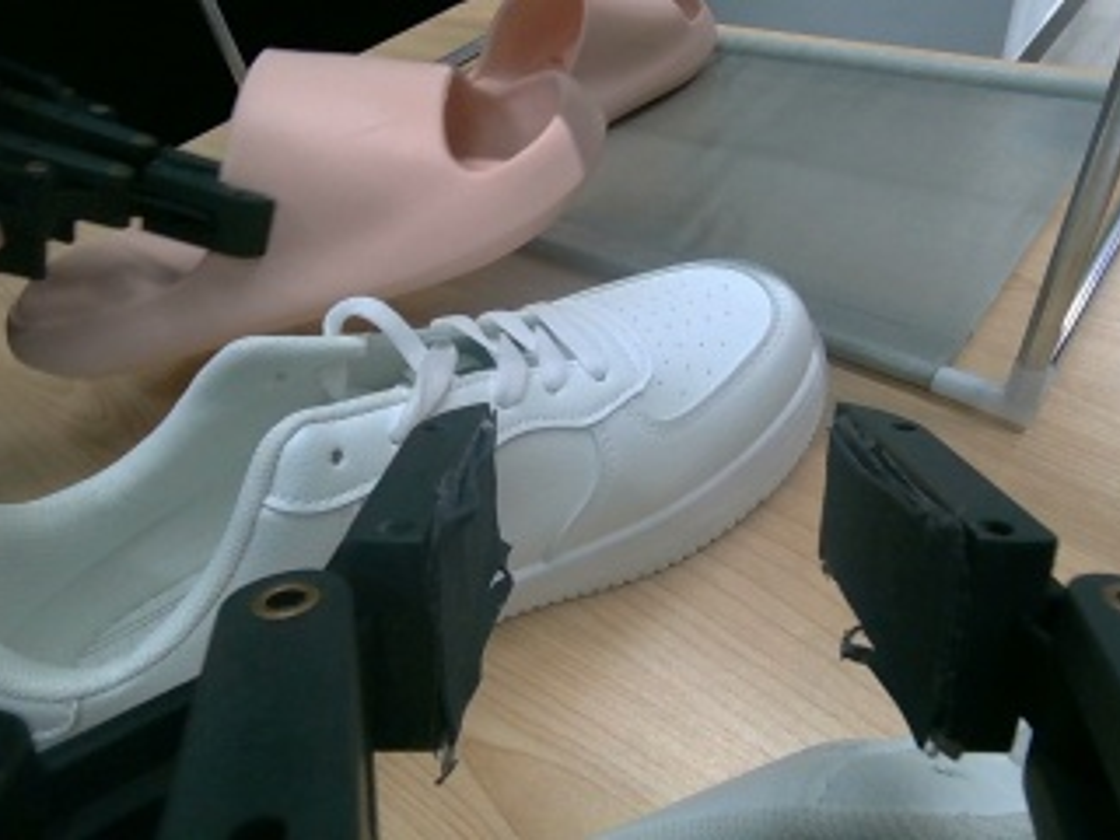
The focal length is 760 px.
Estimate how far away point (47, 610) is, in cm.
21.4
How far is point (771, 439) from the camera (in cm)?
24.9
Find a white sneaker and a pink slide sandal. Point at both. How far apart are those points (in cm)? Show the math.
White sneaker: at (652, 376), depth ≈ 22.7 cm
Pink slide sandal: at (631, 43), depth ≈ 45.7 cm
Gap across the image ≈ 21.3 cm
Depth gap = 45.7 - 22.7 = 23.0 cm
Total distance = √(gap across the image² + depth gap²) = √(21.3² + 23.0²) = 31.3 cm
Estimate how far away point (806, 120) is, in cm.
44.3
